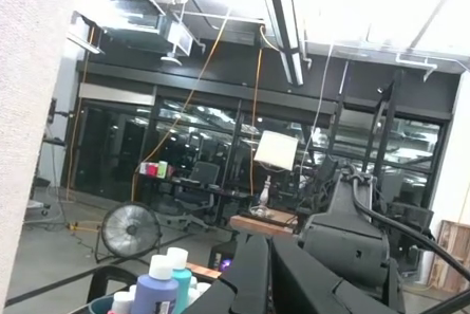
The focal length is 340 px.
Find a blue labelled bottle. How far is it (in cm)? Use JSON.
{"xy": [153, 305], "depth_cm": 39.5}
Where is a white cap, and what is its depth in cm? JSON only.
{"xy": [161, 271], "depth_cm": 41.1}
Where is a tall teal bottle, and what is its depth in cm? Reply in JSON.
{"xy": [176, 253], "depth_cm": 46.0}
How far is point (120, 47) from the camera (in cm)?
459.8
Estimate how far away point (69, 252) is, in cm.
325.8
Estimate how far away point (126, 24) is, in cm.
410.2
